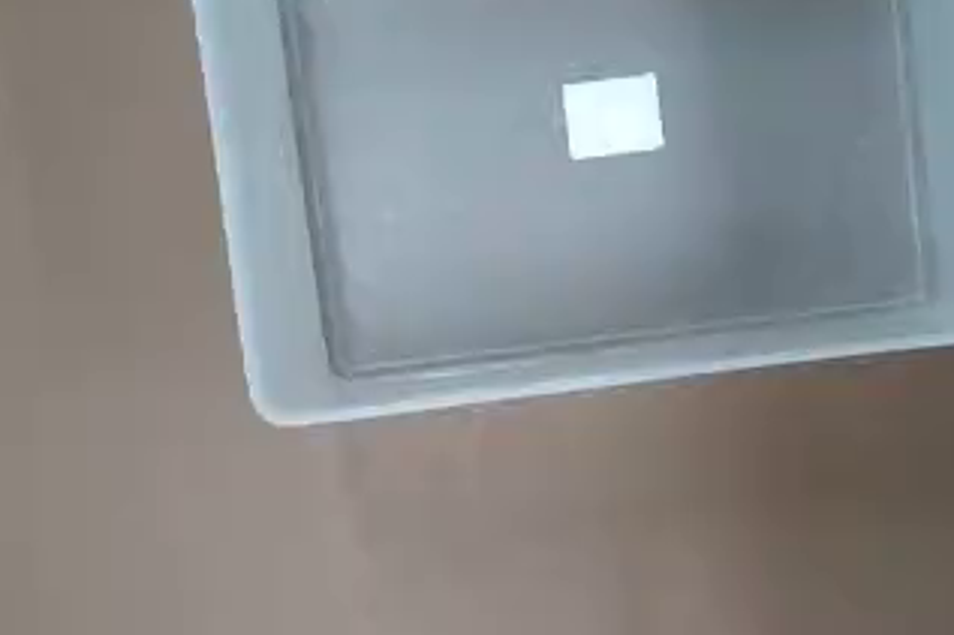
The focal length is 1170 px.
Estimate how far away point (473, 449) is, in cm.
58.0
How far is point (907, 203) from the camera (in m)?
0.57
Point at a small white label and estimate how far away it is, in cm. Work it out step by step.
Pixel: (612, 112)
Endpoints: (568, 122), (658, 111)
Apparent size = sqrt((658 - 568)^2 + (122 - 111)^2) = 91 px
Physical size ≈ 4.4 cm
Depth = focal length * physical size / apparent size = 1170 * 4.4 / 91 = 56.6 cm
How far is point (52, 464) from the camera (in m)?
0.58
